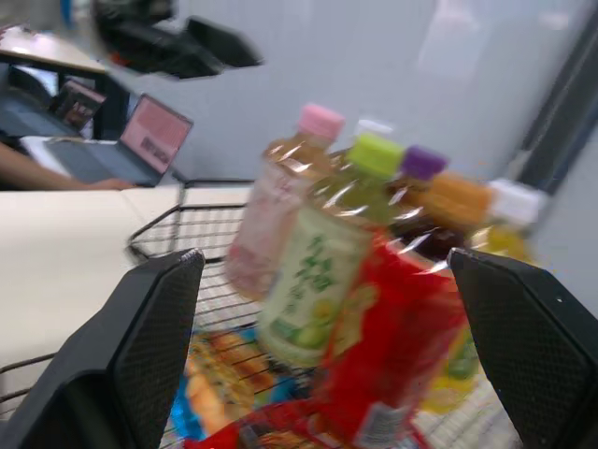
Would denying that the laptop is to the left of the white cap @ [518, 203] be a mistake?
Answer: yes
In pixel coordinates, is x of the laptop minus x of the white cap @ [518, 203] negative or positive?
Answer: negative
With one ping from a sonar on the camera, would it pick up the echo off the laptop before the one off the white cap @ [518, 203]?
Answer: no
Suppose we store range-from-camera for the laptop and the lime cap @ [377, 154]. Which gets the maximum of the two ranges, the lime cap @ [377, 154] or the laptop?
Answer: the laptop
